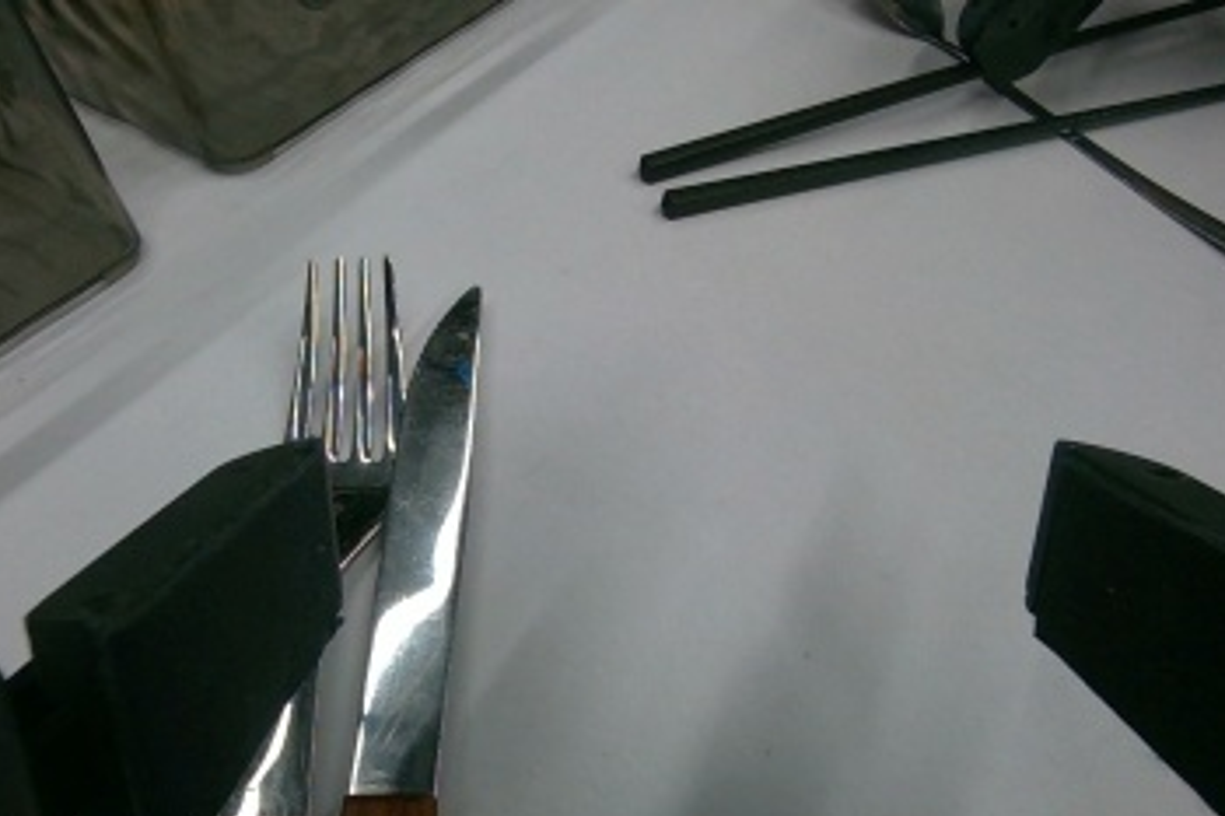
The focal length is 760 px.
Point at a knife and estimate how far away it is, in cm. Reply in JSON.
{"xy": [397, 751], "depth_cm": 11.6}
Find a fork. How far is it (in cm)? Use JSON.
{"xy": [344, 415], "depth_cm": 15.6}
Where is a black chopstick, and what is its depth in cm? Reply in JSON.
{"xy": [694, 201], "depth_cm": 20.3}
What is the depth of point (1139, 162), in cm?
23.5
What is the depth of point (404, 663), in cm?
12.4
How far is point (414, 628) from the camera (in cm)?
12.8
